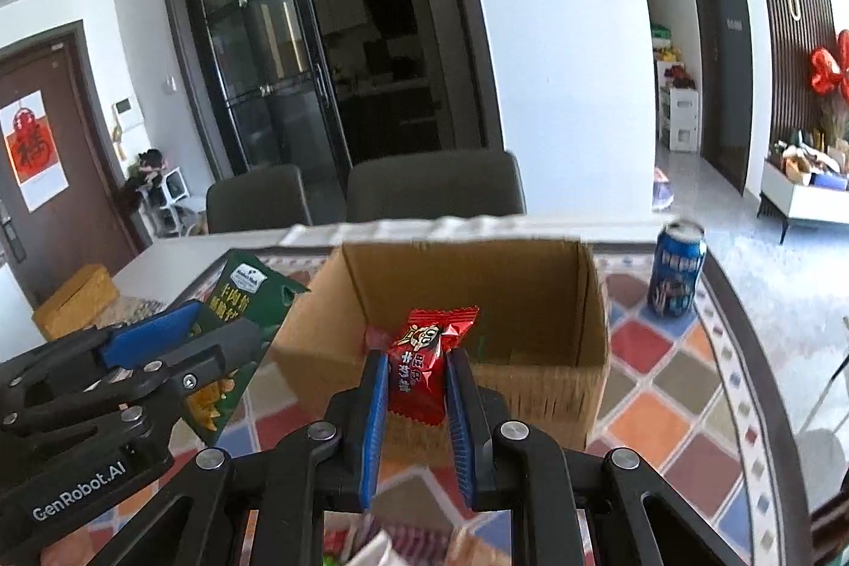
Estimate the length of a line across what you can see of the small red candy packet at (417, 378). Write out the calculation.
Real span ≈ 4.0 cm
Endpoints: (405, 418), (440, 310)
Apparent span = √((440 - 405)² + (418 - 310)²) = 114 px
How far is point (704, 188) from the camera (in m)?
2.049
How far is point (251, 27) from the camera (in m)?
1.412
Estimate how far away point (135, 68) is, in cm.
154.9
